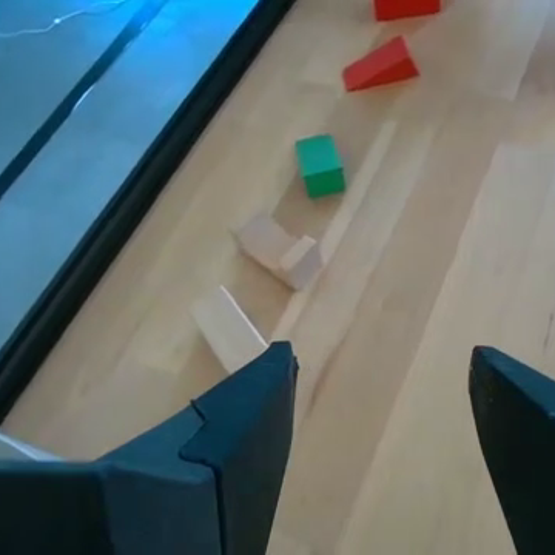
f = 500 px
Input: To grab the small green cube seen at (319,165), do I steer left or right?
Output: left
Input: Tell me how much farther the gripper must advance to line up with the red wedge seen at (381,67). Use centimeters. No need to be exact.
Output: 38
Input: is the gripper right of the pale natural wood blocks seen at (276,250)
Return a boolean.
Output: true
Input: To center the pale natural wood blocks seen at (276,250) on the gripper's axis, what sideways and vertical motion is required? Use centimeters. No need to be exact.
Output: left by 6; down by 5
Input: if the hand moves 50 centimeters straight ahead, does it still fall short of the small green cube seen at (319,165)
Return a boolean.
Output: false
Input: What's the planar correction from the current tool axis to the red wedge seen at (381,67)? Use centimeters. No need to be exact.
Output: right by 3; up by 8
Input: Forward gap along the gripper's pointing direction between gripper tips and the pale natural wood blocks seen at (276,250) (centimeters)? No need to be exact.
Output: 25
